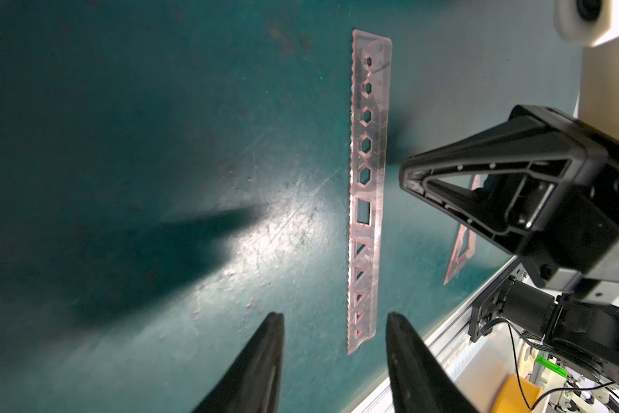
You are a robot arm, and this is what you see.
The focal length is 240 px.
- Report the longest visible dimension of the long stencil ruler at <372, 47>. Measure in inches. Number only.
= 8.2
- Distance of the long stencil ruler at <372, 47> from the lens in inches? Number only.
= 5.4
